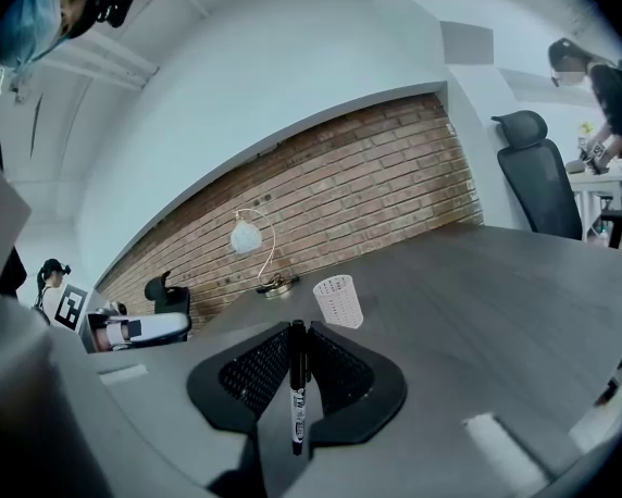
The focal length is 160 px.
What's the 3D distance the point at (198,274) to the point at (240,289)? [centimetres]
36 centimetres
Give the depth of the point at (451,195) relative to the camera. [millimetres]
655 millimetres
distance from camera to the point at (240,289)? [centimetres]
95 centimetres
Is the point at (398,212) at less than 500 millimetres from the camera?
no
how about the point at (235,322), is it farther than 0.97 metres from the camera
no
